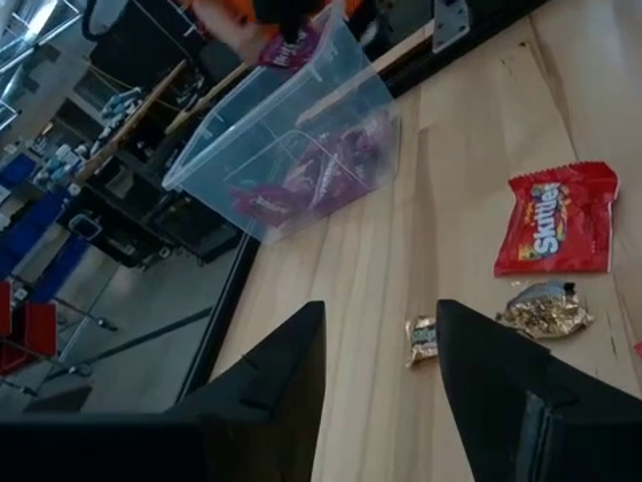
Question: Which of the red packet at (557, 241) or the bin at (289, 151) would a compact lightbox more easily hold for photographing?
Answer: the red packet

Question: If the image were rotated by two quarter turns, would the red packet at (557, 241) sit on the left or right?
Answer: left

